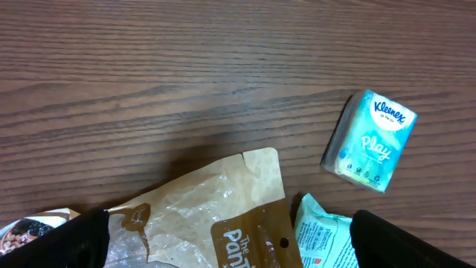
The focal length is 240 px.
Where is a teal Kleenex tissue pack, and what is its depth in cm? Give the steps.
Position in the image: (370, 141)
Endpoints: (350, 181), (387, 98)
Apparent span = sqrt((387 - 350)^2 + (181 - 98)^2) = 91 px
Real span ≈ 7.4 cm
Distance from the camera = focal length * real span / apparent span = 240 * 7.4 / 91 = 19.5 cm
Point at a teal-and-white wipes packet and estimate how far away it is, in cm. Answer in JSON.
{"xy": [320, 238], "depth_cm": 19.2}
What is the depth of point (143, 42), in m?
0.210
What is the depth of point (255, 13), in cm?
21.7
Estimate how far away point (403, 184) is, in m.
0.226
